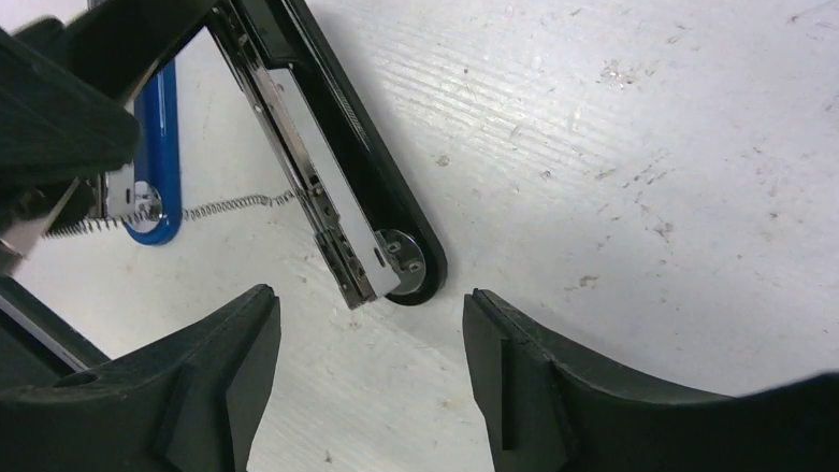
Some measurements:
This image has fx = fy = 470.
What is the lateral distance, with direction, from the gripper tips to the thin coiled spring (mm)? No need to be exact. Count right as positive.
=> -56
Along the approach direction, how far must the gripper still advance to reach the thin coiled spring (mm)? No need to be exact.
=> 86
